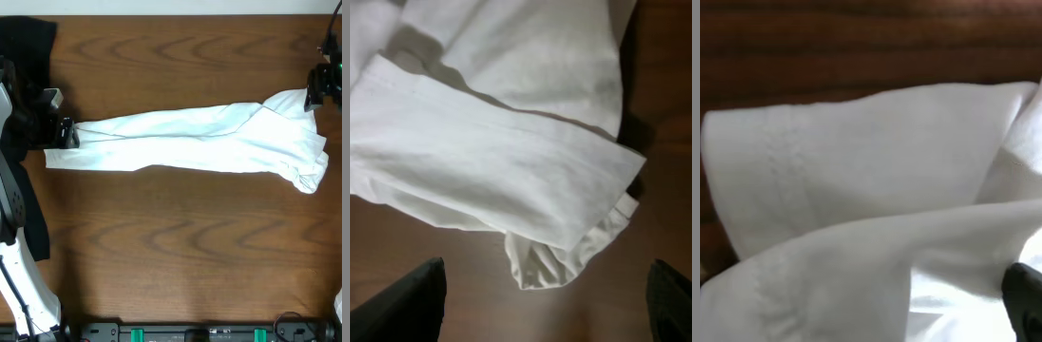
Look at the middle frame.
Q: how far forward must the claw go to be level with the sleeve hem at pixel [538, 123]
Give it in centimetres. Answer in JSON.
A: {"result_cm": 12.1}
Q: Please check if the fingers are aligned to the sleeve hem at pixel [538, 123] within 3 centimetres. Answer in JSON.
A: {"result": true}
